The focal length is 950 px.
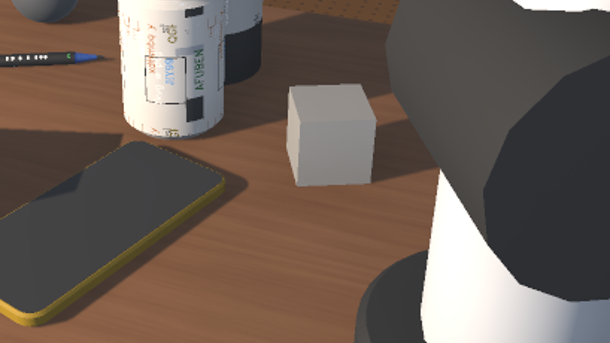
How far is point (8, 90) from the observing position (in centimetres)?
65.3

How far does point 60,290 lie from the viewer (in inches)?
18.36

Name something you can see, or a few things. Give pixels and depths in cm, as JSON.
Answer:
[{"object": "jar", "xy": [172, 39], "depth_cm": 56.3}, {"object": "block", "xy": [330, 134], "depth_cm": 55.4}]

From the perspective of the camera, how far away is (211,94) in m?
0.598

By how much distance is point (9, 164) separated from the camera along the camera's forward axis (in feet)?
1.880

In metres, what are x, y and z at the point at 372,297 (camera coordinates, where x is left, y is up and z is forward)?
(-0.029, -0.056, 0.436)

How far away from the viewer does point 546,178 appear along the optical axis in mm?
310

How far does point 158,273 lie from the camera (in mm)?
495

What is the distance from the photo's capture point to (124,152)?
576mm

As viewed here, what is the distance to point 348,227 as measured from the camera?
1.768 ft

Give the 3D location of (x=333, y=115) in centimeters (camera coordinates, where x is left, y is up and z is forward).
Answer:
(-1.6, 3.3, 55.5)
